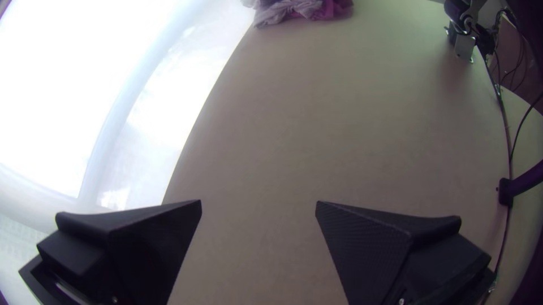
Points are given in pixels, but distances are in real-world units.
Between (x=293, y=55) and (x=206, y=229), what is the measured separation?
45.4 centimetres

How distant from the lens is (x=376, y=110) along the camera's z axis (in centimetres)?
29.2

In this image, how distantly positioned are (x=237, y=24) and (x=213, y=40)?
0.16 meters

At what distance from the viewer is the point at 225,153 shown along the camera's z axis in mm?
422

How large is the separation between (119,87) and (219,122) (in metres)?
0.31

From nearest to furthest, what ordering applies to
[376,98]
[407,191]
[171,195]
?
[407,191], [376,98], [171,195]

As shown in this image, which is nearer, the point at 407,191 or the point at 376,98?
the point at 407,191

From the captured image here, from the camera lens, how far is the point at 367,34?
0.35 metres

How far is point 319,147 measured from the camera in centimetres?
32.3

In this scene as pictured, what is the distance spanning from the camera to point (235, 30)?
674 millimetres

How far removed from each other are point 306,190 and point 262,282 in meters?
0.17

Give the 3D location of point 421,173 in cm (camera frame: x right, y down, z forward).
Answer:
(24.9, 2.6, 22.0)

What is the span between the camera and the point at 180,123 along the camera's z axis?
0.59 meters

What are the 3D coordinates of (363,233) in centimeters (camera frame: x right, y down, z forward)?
(4.0, 2.9, 6.2)

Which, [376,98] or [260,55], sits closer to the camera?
[376,98]

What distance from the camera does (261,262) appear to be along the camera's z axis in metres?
0.29

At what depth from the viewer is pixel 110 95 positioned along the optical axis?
0.40m

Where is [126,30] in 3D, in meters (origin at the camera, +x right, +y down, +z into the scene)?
(-0.377, -0.361, 0.378)

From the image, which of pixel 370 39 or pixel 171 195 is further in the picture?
pixel 171 195

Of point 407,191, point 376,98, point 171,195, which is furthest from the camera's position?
point 171,195

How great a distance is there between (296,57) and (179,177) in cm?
42.0

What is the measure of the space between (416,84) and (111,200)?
0.81 m

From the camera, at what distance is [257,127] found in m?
0.41
